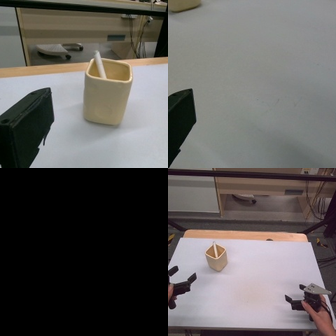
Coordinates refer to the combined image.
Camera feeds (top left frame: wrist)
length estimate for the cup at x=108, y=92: 129 millimeters
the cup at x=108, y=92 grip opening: 77 millimeters
